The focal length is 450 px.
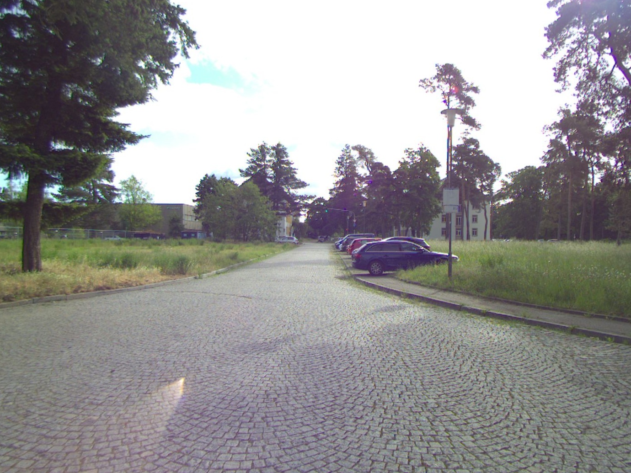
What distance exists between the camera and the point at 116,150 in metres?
13.5

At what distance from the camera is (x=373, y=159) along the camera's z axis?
260 feet

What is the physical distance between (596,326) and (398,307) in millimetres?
3691

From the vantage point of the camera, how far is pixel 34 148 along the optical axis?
1257 cm

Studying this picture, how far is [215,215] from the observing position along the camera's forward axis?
75100 mm

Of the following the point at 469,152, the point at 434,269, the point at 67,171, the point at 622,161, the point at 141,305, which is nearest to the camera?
the point at 141,305

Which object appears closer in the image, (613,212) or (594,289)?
(594,289)

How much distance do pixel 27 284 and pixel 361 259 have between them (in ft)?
39.7

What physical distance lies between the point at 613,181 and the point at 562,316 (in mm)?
26783

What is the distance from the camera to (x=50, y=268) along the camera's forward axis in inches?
476

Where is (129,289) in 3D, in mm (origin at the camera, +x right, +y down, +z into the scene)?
(-5559, 1512, 13478)

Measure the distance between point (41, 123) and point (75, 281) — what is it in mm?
4424

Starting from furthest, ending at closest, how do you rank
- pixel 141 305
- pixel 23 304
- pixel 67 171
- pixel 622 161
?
pixel 622 161 > pixel 67 171 > pixel 23 304 > pixel 141 305

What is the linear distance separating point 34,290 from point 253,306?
5.78m

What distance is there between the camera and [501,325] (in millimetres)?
8198

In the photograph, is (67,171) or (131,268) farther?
(131,268)

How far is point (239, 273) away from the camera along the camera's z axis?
703 inches

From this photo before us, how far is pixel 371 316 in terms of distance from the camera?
8.86 m

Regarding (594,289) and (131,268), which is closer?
(594,289)

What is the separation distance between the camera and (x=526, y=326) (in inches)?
321

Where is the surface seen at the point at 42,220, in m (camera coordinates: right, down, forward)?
(-8.14, -0.45, 13.46)

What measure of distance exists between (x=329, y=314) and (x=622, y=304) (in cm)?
589

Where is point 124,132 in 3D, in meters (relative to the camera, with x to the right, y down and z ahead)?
(-5.52, -2.90, 13.01)
